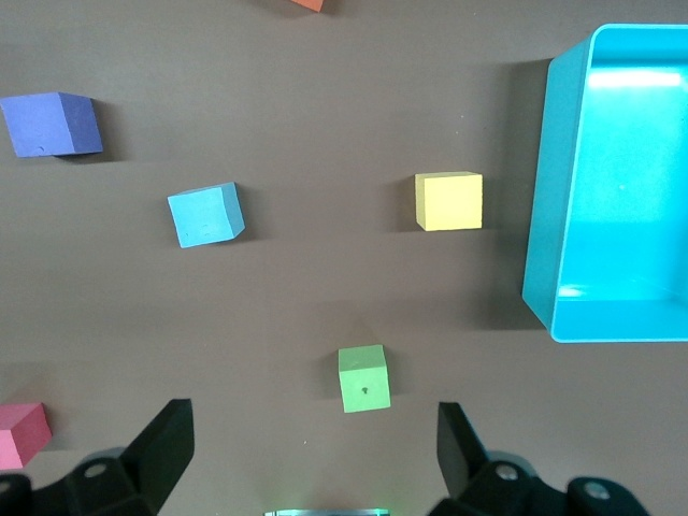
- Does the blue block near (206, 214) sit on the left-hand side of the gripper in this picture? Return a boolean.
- True
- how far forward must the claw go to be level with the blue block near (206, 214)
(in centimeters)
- ~30.7 cm
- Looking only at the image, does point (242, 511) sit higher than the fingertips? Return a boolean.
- False
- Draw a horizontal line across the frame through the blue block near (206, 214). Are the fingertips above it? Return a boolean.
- False
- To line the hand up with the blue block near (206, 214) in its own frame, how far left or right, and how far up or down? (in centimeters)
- Left: 14.1 cm, then up: 7.5 cm
